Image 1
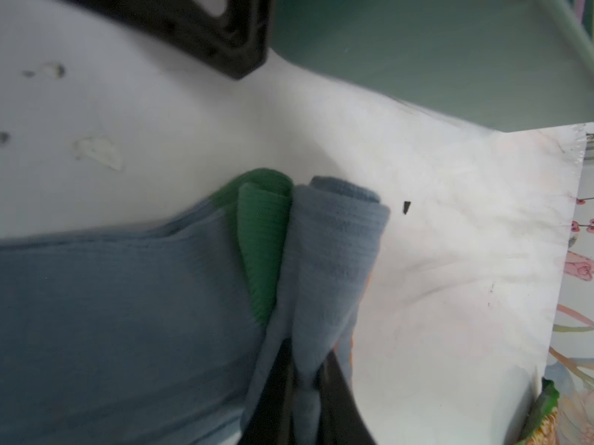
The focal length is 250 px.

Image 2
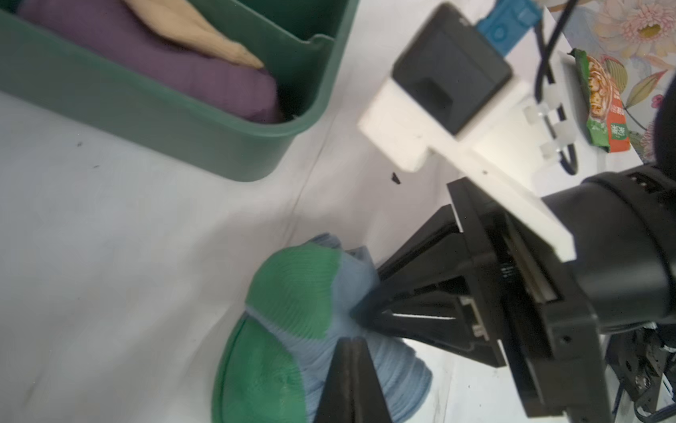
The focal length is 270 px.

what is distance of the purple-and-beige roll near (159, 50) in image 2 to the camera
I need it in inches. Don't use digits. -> five inches
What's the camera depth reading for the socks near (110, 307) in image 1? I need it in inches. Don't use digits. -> three inches
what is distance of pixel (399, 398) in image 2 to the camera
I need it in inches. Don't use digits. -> five inches
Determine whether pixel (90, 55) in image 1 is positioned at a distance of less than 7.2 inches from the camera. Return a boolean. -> true
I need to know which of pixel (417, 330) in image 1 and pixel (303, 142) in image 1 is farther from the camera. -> pixel (417, 330) in image 1
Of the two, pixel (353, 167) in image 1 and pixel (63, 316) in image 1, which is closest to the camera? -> pixel (63, 316) in image 1
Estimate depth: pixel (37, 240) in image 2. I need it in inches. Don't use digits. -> five inches
